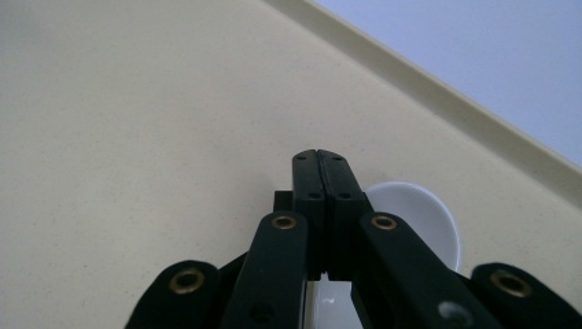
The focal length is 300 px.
The white spoon located at 417,221 has a depth from the camera of 107 mm.
The camera depth at pixel 35,311 is 105 mm.
In the real scene, pixel 364,270 and the white spoon located at 417,221 are separated by 46 mm, point to point.
Pixel 364,270 and pixel 406,96 differ in depth, and the closer of them is pixel 364,270.
Relative to the camera, pixel 536,129 sits at a depth of 149 mm.
Pixel 89,126 sits 139 mm from the camera.
Pixel 262,95 has a depth from the camera of 150 mm.
The z-distance from the camera to pixel 564,161 is 124 mm.
